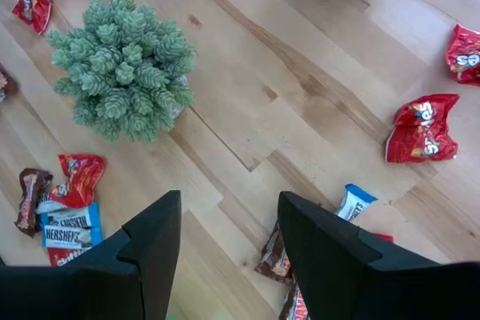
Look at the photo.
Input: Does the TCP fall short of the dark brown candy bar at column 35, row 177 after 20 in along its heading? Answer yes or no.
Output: No.
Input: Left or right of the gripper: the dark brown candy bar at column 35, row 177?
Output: Left, I think.
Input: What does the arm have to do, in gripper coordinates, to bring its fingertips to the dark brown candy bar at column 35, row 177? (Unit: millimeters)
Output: Move 257 mm to the left, 112 mm down and 272 mm forward.
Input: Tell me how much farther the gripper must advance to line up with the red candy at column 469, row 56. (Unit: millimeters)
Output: 205 mm from the fingertips.
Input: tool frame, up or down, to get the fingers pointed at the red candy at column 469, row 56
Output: In the gripper's frame, pointing straight at the red candy at column 469, row 56 requires the gripper to move up.
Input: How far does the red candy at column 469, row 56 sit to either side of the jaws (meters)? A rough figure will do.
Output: Around 0.25 m to the right.
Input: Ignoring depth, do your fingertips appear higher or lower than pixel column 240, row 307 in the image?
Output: In the image, the fingertips appear higher than pixel column 240, row 307.
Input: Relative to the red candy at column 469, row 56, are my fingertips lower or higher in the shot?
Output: The fingertips are lower in the shot.
